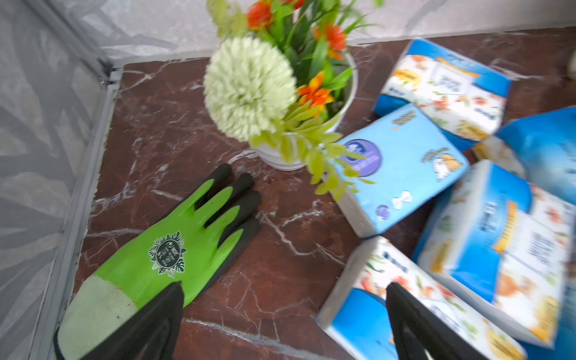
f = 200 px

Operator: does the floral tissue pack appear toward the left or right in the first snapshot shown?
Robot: right
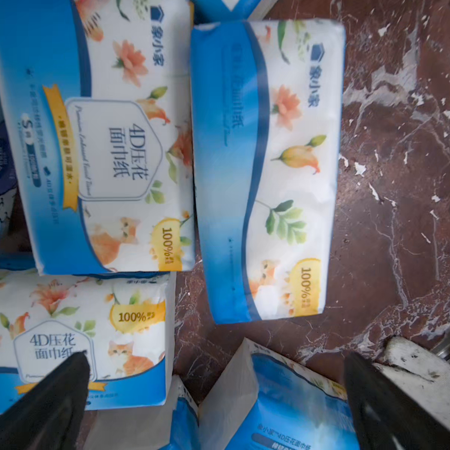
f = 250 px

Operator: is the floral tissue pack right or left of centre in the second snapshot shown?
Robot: left
